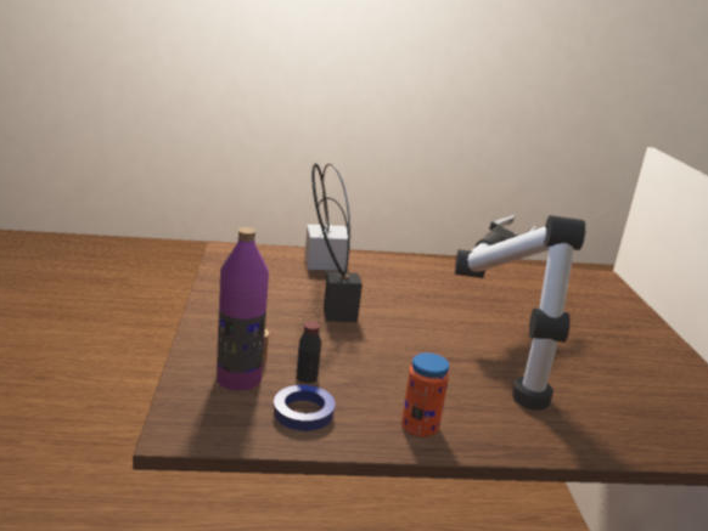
Input: does the spot at pixel <253, 355> sit further than 310 cm away from the lens
(yes/no)
Output: No
Input: What's the range from the camera to the jar at <425, 395>? Measure in centimetres. Number only.
Output: 121
Input: Compute the depth of the bottle at <242, 315> in camera coordinates. Measure in centimetres. Number only.
Output: 127
Input: In three-dimensional space, how far apart are the jar at <425, 395> and the bottle at <242, 315>? Measure in centimetres. Number only.
Output: 36
Input: Need depth of the spot at pixel <325, 382> from the camera. Measure in centimetres. Number only.
Output: 139
Input: Camera distance of the spot at pixel <569, 258>? Measure in centimetres. Number only.
Output: 131
